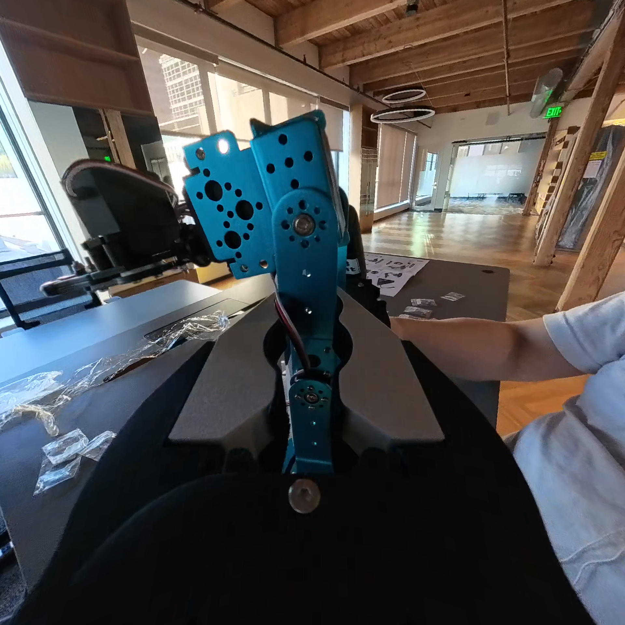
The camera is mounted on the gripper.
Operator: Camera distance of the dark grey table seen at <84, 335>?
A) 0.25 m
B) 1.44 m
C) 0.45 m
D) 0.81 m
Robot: B
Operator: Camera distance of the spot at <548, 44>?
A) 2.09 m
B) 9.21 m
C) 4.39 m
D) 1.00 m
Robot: C
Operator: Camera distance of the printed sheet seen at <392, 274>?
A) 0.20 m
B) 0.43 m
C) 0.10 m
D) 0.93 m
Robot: D
